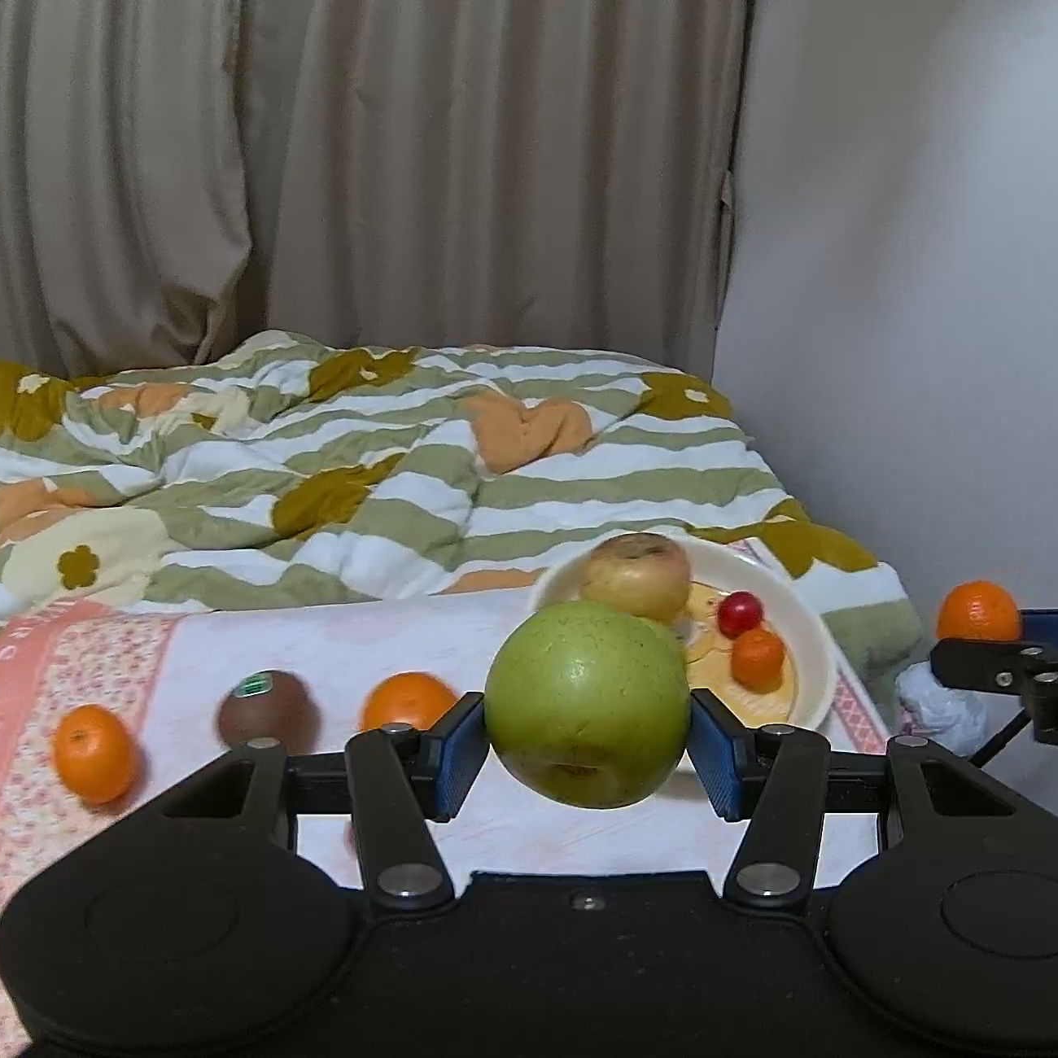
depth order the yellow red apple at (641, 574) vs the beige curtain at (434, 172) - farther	the beige curtain
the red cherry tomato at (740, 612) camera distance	40.4cm
